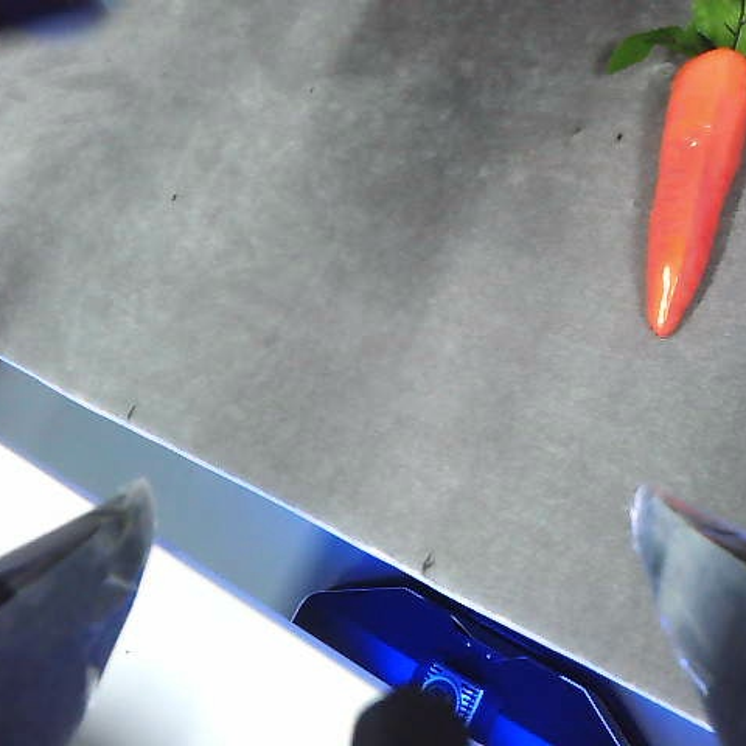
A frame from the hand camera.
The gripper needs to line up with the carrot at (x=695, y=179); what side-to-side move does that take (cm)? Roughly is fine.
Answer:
14 cm to the right
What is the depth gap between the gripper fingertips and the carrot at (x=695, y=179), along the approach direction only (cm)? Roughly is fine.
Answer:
22 cm
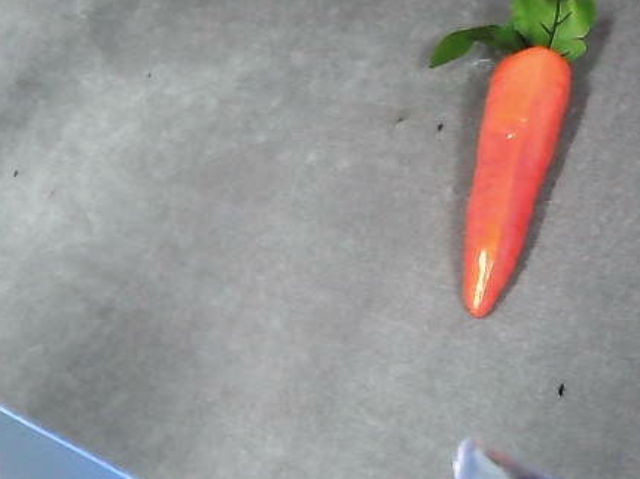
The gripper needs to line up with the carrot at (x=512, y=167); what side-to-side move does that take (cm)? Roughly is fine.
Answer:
14 cm to the right
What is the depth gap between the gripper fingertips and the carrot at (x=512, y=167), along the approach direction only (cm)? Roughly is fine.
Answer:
22 cm
